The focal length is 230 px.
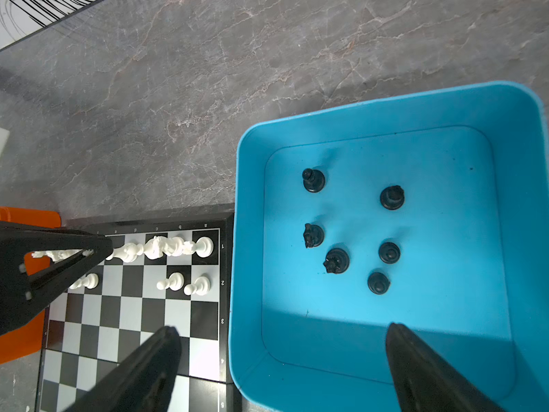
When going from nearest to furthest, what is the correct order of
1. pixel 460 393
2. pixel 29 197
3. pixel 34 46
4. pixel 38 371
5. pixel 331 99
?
pixel 460 393
pixel 331 99
pixel 38 371
pixel 29 197
pixel 34 46

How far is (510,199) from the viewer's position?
5.65 inches

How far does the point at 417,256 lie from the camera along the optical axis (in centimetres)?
17.4

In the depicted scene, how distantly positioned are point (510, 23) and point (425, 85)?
6.9 cm

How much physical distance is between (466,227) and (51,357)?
0.46 m

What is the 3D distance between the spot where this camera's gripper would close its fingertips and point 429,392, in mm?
52

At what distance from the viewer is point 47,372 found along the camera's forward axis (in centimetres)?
29.1

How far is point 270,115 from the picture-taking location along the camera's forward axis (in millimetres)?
238

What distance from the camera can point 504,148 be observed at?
0.15 meters

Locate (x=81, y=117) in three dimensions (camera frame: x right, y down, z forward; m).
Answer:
(-0.290, -0.125, 0.356)

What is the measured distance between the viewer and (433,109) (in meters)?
0.15

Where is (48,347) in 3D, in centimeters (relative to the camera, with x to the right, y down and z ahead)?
(-27.9, 16.4, 29.5)

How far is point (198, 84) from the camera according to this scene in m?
0.28

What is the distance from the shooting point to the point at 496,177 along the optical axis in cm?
16.0

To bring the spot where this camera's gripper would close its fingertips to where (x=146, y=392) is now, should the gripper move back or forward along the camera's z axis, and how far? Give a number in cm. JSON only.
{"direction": "back", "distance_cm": 1.9}

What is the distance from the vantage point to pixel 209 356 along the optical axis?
0.21 metres

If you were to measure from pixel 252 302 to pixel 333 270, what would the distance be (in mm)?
72

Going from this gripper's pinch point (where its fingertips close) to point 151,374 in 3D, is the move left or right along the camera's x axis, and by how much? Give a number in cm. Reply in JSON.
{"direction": "left", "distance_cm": 4.2}

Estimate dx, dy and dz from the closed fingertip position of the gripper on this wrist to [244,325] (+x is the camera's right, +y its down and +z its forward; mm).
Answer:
(-25, 37, 86)

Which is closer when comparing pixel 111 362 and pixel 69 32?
pixel 111 362

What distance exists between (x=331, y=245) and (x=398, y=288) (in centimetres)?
5.9

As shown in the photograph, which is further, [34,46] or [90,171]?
[34,46]

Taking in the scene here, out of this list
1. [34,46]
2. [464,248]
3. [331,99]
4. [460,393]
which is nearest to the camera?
[460,393]

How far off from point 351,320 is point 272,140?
15.5 cm

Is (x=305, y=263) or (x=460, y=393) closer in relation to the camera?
(x=460, y=393)

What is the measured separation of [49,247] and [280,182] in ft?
0.62

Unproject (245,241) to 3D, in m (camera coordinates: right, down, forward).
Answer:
(-0.022, 0.026, 0.184)
